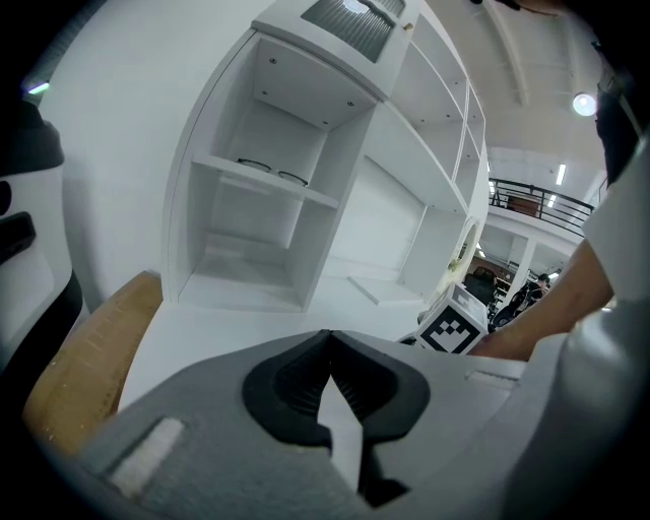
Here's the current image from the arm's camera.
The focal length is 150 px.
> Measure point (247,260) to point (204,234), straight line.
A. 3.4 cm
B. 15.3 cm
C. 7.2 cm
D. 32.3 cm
B.
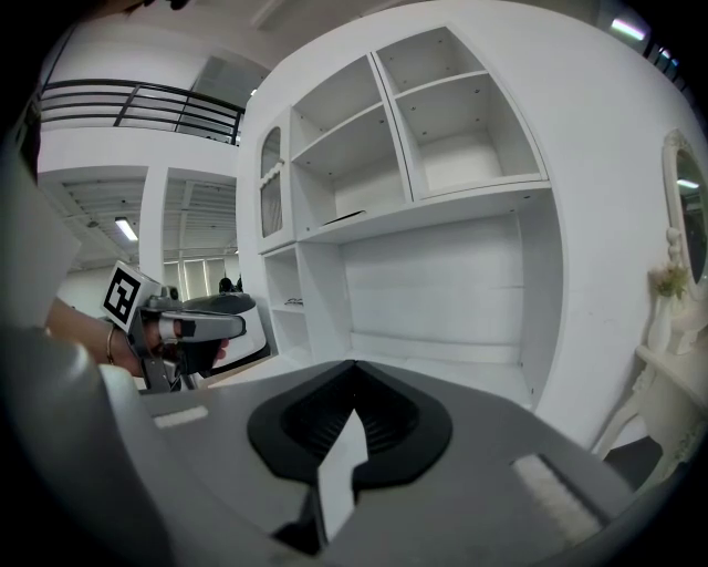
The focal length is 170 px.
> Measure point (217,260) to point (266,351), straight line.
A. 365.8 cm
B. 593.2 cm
B.
